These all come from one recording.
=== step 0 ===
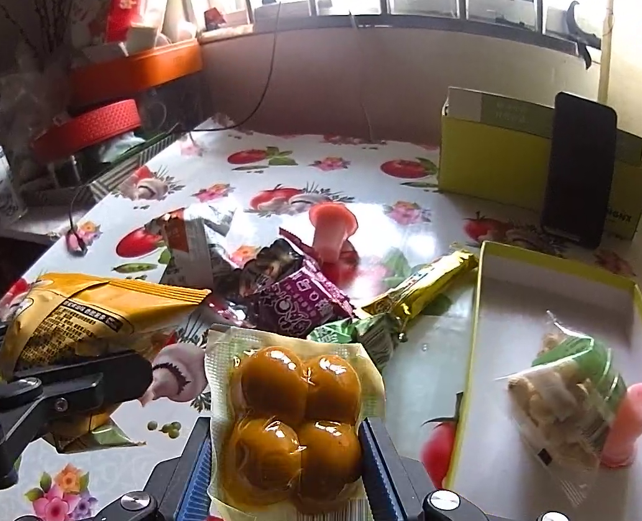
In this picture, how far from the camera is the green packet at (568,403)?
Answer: 15.5 cm
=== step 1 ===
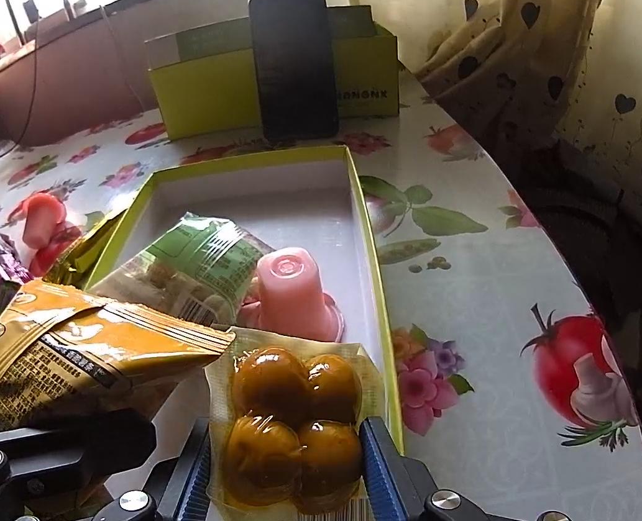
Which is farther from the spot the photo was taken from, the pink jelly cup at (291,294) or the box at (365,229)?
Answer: the box
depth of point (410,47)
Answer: 47.7 cm
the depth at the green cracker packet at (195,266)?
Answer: 15.5 cm
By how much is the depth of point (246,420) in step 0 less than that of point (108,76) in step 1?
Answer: 49.8 cm
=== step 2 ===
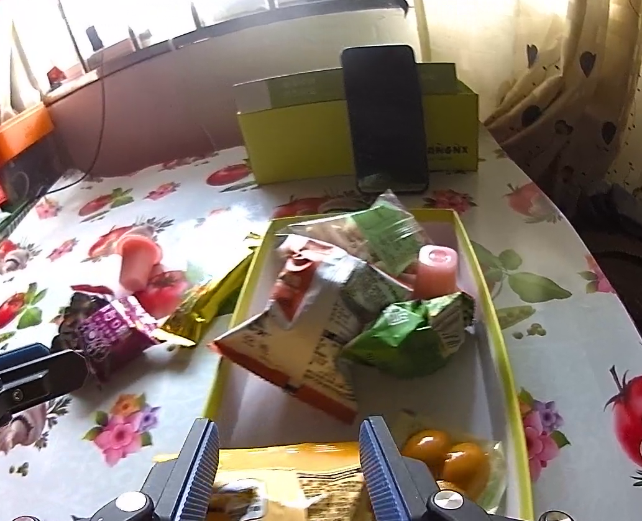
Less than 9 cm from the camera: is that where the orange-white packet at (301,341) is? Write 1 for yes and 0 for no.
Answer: 0
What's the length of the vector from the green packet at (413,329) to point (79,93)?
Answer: 83.9 cm
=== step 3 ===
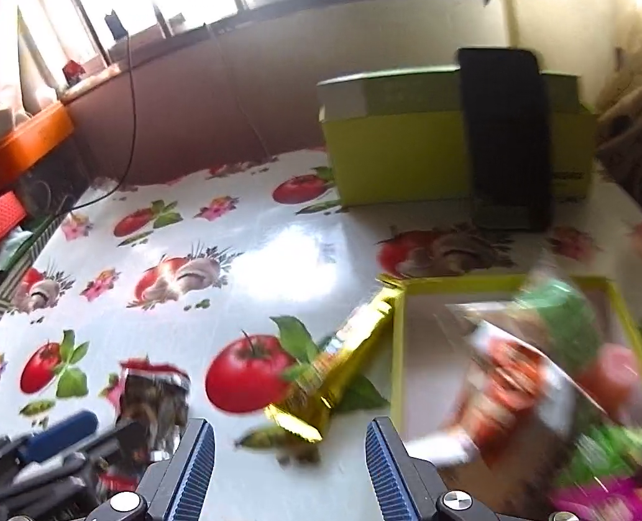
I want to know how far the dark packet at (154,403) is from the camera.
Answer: 21.4 cm
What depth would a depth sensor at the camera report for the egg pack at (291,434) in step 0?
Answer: 10.0 cm
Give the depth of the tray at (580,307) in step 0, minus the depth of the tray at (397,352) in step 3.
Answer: 6.9 cm
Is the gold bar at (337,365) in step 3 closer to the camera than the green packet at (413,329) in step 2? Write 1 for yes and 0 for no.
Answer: 0
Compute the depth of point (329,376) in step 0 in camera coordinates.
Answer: 11.3 cm
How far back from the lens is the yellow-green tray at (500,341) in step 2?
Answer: 18.5 cm
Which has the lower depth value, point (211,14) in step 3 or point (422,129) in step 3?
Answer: point (422,129) in step 3
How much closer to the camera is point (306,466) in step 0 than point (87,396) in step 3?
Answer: 16.7 cm
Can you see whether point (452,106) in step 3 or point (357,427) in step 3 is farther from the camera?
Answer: point (452,106) in step 3
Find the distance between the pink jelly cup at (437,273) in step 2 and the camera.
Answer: 22.5 cm
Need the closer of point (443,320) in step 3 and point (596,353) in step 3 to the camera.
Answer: point (596,353) in step 3
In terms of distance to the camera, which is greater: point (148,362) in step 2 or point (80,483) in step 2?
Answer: point (148,362) in step 2
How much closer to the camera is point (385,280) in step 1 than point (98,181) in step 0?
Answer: 30.3 cm
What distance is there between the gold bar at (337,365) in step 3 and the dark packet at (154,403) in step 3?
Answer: 12.0 cm
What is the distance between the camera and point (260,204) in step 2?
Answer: 42.3 cm
